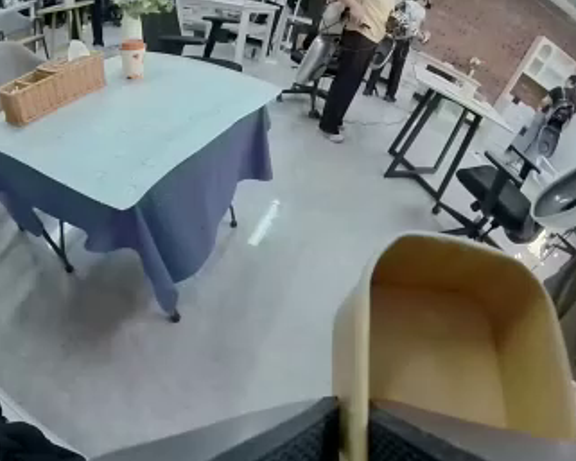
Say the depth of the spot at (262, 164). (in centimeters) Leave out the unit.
110.8
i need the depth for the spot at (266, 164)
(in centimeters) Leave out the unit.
111.3
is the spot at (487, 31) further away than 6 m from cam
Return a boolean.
false
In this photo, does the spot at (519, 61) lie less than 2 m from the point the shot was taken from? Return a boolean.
false
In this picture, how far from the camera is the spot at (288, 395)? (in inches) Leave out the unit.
34.9
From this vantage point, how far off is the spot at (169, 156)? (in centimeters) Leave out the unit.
57.0
